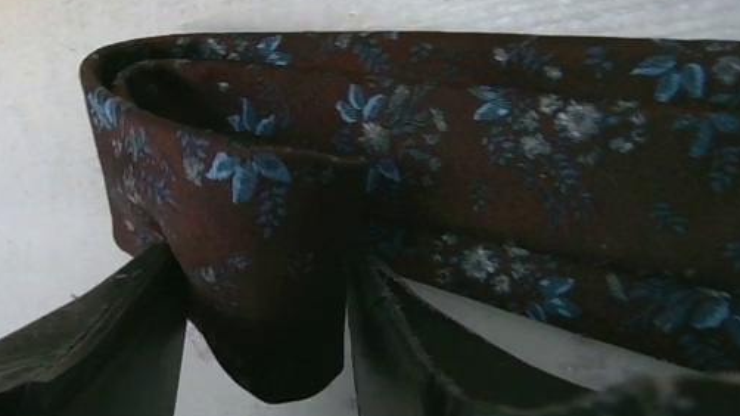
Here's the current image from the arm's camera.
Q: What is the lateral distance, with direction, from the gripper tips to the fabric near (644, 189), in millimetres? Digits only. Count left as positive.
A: -71
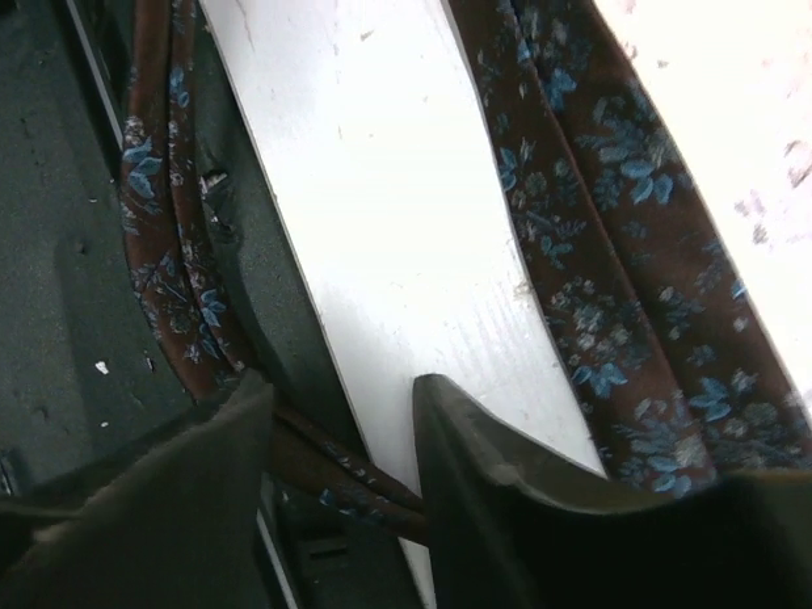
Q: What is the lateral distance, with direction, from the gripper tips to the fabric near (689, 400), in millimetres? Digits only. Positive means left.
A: -98
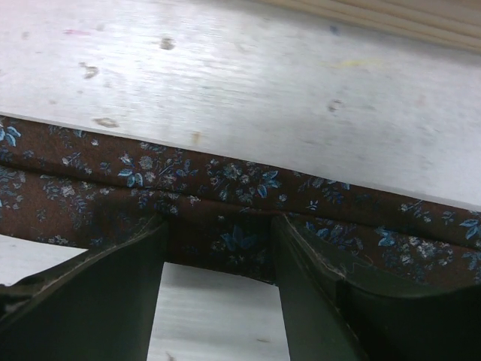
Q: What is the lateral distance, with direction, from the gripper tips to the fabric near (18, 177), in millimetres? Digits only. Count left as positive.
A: 94
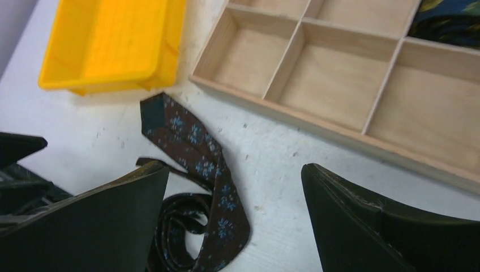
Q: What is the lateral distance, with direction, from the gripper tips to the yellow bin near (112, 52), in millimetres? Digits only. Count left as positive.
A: 232
